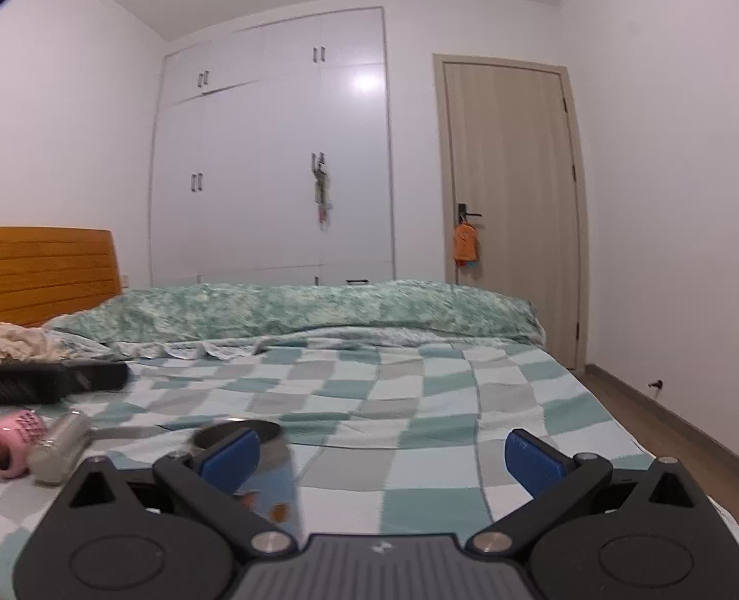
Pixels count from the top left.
Can you estimate how far the white wardrobe at pixel <281, 153> is from the point at <140, 248>? Use meters. Leave out the unit.

1.2

Estimate depth: the point at <299, 271>. Use meters. Leave out the unit.

2.3

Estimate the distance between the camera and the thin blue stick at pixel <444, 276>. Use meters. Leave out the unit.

not visible

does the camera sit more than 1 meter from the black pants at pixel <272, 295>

black pants not found

